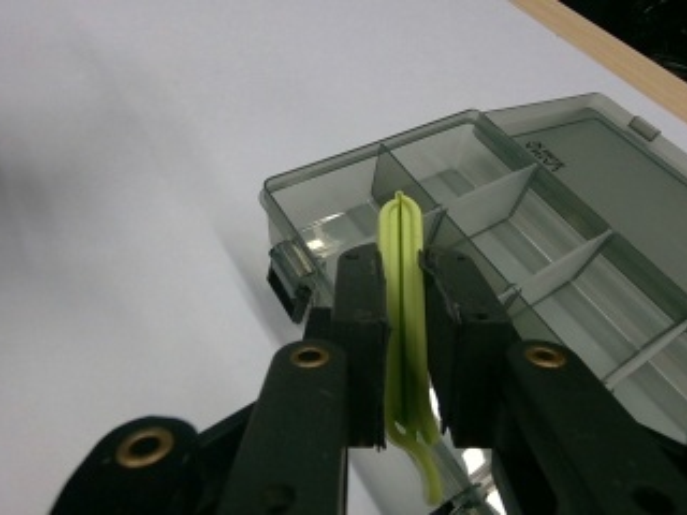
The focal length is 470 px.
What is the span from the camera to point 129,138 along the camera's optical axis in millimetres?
274

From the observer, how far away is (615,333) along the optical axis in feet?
0.724

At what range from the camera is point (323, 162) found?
21.6 cm

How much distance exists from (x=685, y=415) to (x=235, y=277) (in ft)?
0.693

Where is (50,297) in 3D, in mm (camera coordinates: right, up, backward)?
(-130, -18, -211)

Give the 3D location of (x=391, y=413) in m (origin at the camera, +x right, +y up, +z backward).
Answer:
(0.009, -0.028, -0.085)

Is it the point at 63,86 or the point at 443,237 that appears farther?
the point at 63,86

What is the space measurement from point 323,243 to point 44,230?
0.136m

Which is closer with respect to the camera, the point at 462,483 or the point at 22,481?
the point at 462,483

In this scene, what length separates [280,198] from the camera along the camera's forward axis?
21.6 centimetres

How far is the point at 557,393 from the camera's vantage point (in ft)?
0.198

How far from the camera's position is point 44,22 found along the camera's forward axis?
1.099ft

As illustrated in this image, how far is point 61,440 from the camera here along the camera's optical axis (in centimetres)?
17.7

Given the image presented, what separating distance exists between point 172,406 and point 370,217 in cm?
13.2

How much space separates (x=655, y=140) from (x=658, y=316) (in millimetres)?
167

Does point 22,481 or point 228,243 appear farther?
point 228,243

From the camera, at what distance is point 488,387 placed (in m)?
0.074

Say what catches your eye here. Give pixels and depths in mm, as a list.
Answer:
- lime-green strip [402, 267]: 90 mm
